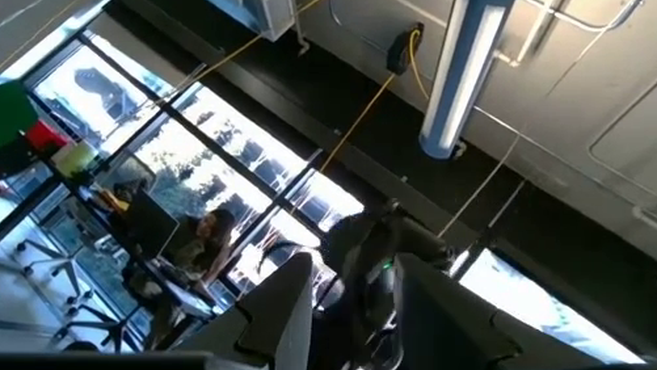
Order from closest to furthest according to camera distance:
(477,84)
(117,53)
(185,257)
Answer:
(477,84)
(185,257)
(117,53)

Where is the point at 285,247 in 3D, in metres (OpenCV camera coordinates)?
(-0.354, 0.506, 3.425)

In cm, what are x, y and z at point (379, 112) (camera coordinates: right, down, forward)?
(43.9, -63.0, 372.9)

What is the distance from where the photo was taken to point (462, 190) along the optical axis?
3.50 metres

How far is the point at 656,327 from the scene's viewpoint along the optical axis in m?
3.10

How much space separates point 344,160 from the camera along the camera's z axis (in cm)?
358.5

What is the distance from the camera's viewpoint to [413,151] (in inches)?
142.09

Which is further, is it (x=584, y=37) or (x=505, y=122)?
(x=505, y=122)

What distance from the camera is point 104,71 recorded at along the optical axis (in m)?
3.94

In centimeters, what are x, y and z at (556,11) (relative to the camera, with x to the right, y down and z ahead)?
(119.1, -90.8, 227.7)

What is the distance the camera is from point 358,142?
3.63 m

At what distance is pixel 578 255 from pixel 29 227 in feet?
14.14

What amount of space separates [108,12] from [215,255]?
2.94 m

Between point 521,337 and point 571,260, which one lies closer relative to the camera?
point 521,337

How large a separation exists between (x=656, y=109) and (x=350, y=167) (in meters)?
2.02

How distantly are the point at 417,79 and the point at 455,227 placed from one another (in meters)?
1.22

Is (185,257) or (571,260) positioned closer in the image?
(185,257)

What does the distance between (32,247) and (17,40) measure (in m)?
1.79

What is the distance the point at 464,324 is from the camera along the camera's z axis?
0.07 metres

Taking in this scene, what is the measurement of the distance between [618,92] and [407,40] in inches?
53.54

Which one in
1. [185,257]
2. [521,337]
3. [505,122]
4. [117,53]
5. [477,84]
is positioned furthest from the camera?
[117,53]

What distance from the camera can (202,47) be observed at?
393.8cm

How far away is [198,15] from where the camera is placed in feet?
13.22
